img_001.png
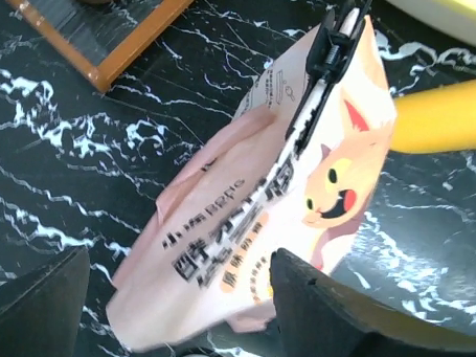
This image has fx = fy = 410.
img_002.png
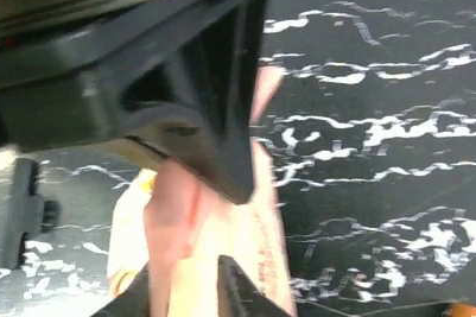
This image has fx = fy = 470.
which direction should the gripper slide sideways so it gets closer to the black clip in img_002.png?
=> left
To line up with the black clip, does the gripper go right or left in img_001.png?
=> right
